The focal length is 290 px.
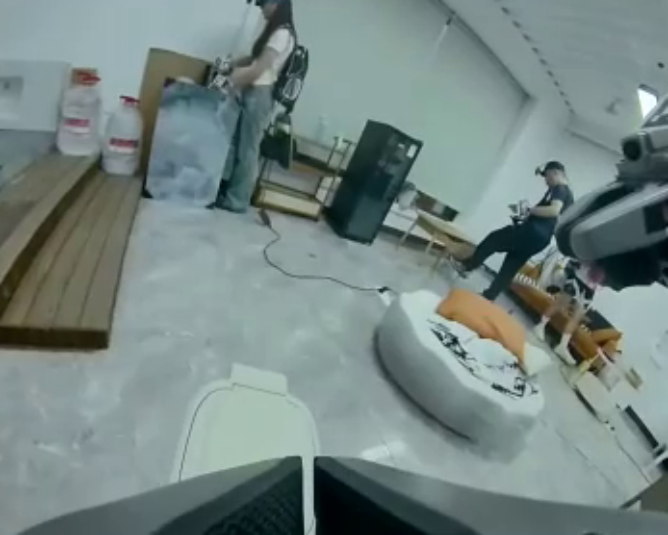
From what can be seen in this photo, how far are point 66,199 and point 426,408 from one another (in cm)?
195.5

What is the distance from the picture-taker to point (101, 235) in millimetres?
1087

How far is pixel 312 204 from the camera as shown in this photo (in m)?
2.781

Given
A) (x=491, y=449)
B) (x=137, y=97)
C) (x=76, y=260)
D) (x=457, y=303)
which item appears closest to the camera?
(x=76, y=260)

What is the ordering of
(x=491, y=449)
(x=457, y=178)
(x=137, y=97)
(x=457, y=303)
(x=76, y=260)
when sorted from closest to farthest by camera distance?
1. (x=76, y=260)
2. (x=491, y=449)
3. (x=457, y=303)
4. (x=137, y=97)
5. (x=457, y=178)

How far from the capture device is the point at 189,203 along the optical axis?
6.465ft

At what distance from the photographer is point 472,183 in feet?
13.564

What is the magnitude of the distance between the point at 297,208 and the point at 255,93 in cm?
113.1

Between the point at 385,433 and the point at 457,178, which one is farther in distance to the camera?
the point at 457,178

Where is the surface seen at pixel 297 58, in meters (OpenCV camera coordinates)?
(-0.216, -1.402, 1.774)

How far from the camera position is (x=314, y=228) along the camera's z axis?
2.678m

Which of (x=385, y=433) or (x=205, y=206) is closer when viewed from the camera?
(x=385, y=433)

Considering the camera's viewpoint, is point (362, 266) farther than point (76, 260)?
Yes

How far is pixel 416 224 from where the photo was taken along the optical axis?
3.277m

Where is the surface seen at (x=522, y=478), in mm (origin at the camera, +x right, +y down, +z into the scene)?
(932, 955, 1035)

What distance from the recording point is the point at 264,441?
37.3 centimetres

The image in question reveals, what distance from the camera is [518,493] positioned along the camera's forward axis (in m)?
0.935

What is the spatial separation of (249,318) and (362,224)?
1831 millimetres

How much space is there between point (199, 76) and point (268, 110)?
709 mm

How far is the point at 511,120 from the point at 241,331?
4.627m

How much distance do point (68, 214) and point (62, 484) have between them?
4.078 feet

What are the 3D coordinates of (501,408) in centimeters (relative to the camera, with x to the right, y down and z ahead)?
(68.9, 54.4, 100.3)

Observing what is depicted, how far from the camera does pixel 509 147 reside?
12.789 feet
